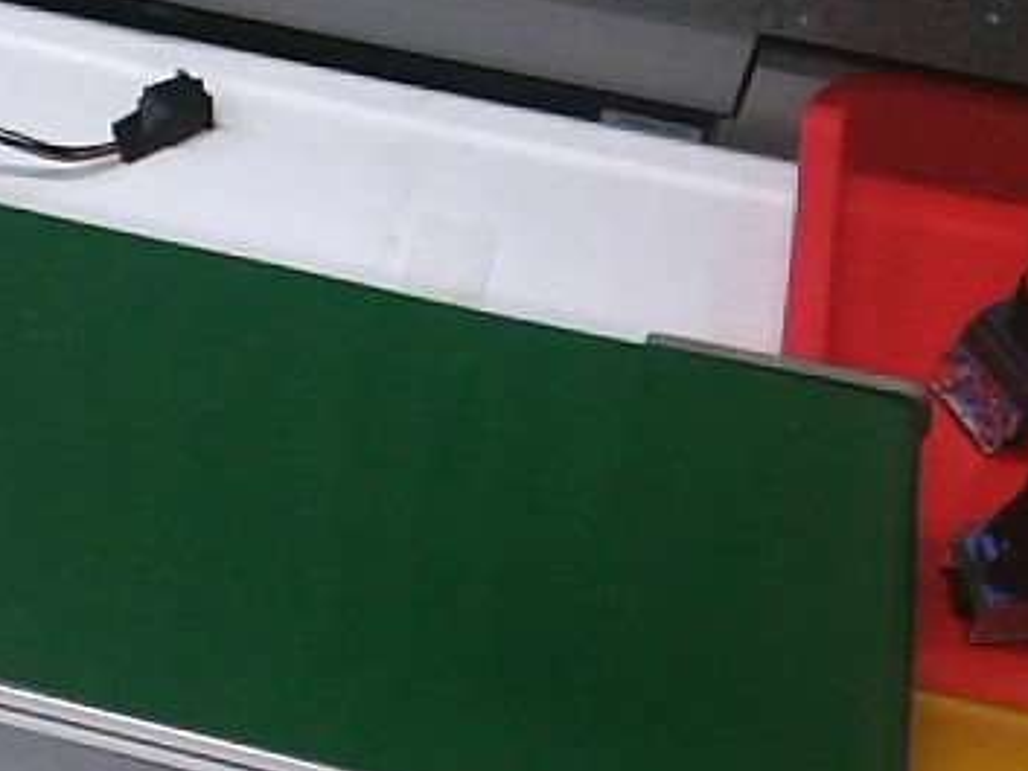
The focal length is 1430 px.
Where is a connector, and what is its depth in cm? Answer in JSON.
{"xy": [173, 112], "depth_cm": 53.8}
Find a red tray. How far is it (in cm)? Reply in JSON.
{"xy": [930, 178], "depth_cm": 53.1}
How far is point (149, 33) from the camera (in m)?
0.588
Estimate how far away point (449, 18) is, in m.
0.549
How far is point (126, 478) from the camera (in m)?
0.370
